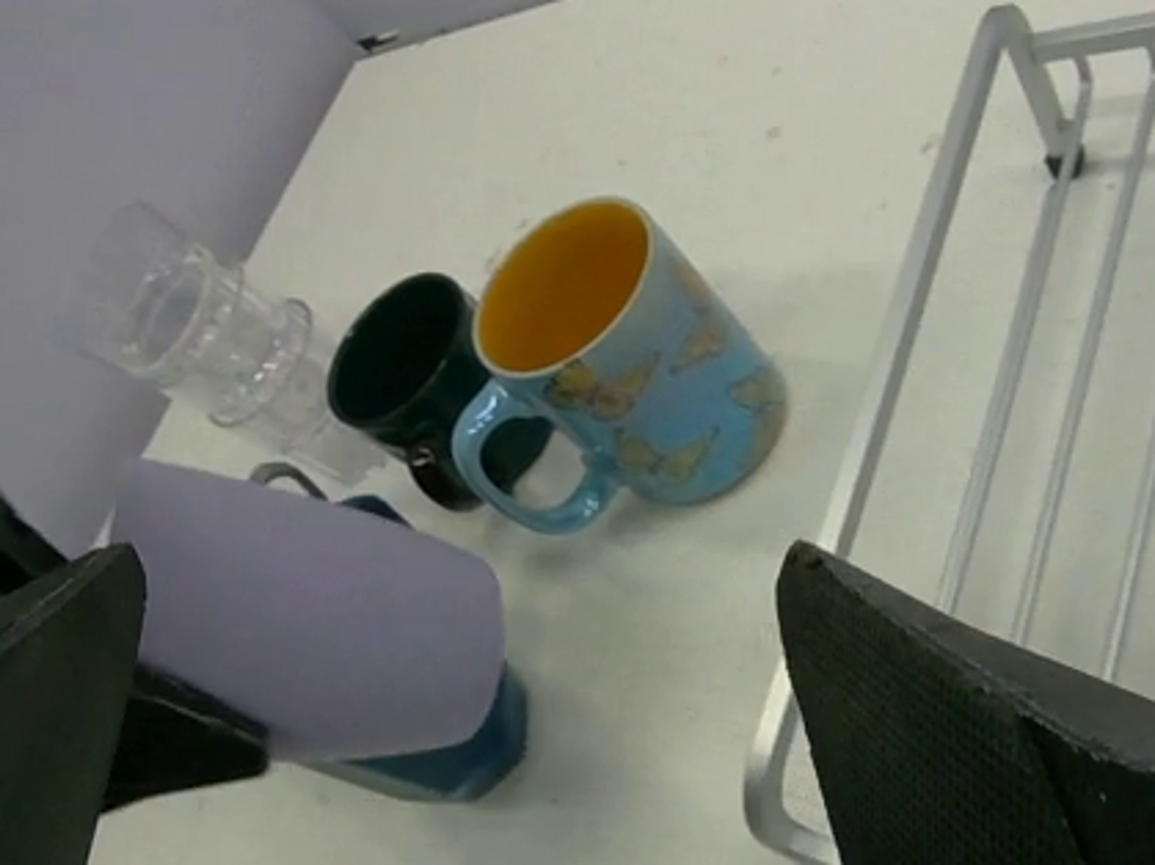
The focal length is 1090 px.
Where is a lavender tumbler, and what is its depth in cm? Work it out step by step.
Location: (345, 629)
Endpoints: (270, 747), (331, 504)
Size in pixels = sqrt((331 - 270)**2 + (747 - 504)**2) = 251 px
Actual size ~ 6.3 cm
Depth = focal length * actual size / size in pixels = 1090 * 6.3 / 251 = 27.4 cm
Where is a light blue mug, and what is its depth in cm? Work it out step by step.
Location: (690, 428)
Endpoints: (496, 272), (688, 503)
Size in pixels = sqrt((688 - 496)**2 + (503 - 272)**2) = 300 px
Actual size ~ 12.7 cm
Depth = focal length * actual size / size in pixels = 1090 * 12.7 / 300 = 46.1 cm
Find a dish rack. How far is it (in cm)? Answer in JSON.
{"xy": [1117, 513], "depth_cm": 35.8}
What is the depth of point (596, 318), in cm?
46.0
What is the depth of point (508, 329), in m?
0.446
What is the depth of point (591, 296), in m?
0.457
